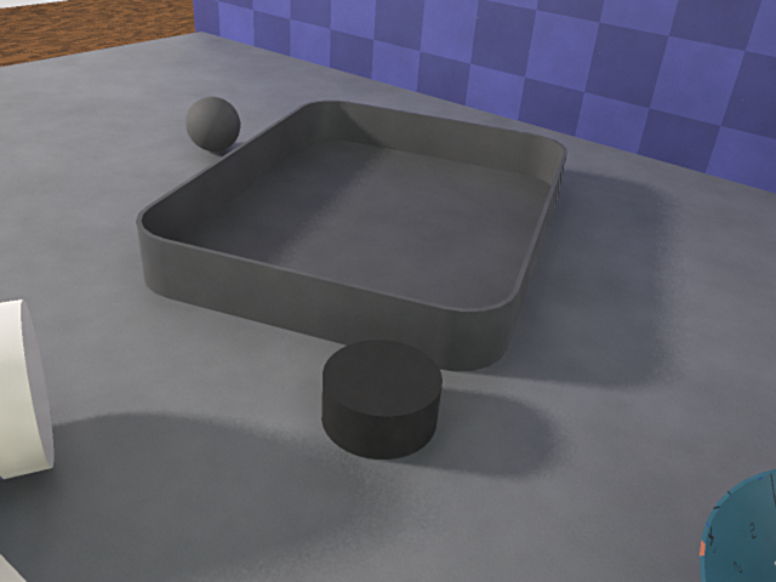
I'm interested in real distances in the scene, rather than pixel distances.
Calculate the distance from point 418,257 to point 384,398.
~6.0 inches
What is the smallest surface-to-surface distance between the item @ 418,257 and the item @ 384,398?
~0.7 inches
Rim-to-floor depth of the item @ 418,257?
~1.2 inches
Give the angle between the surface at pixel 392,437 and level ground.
~90 deg
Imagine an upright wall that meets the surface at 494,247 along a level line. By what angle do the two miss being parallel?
~90 deg
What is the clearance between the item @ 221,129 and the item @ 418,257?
~1.4 inches
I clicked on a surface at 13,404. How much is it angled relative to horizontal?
~62 deg
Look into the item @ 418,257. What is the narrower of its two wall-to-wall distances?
~7.7 inches
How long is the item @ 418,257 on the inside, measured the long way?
~9.7 inches
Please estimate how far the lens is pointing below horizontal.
~32 deg
